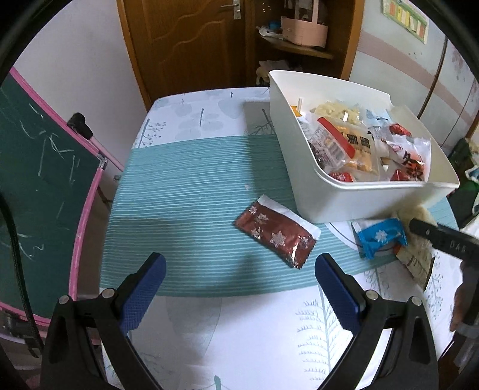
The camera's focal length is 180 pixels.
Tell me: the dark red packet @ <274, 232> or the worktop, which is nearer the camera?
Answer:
the dark red packet
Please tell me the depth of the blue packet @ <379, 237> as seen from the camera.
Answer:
I'd say 16.5 cm.
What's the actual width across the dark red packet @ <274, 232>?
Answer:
My estimate is 4.7 cm.
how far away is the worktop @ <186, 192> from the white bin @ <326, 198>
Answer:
About 16.4 cm apart.
